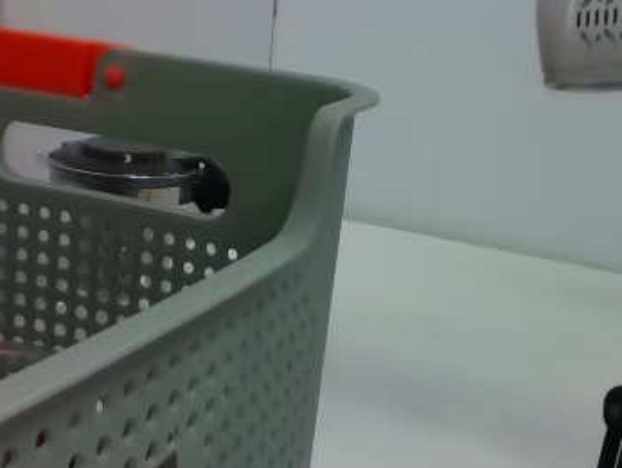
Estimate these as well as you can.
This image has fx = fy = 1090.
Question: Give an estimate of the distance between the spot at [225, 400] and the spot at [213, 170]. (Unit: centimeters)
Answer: approx. 30.6 cm

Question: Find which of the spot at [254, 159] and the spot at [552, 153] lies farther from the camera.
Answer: the spot at [552, 153]

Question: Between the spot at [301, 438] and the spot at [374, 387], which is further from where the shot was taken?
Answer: the spot at [374, 387]

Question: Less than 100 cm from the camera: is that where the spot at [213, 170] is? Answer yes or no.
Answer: yes

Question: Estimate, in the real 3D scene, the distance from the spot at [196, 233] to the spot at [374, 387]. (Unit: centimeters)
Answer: approx. 20.3 cm

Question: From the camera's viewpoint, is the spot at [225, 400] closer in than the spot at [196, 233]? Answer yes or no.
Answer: yes

